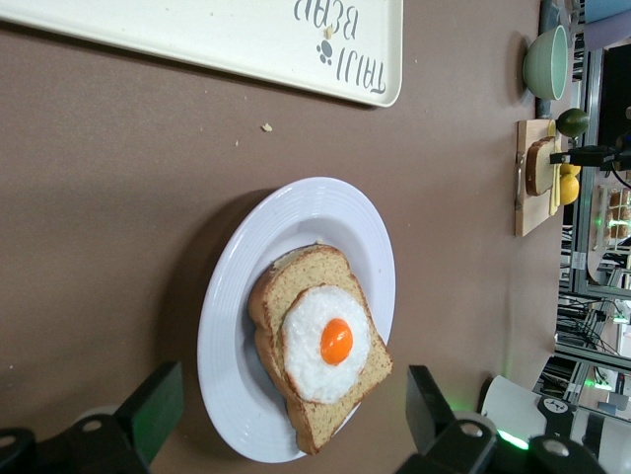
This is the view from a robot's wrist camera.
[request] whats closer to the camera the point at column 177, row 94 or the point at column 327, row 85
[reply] the point at column 177, row 94
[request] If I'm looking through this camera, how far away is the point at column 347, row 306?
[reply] 31.7cm
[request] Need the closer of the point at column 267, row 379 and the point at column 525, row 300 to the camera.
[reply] the point at column 267, row 379
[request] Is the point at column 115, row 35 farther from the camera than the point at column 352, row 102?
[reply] nope
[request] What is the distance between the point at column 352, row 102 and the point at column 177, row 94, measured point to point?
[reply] 17.8cm
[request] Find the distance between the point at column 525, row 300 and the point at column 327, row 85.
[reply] 82.3cm
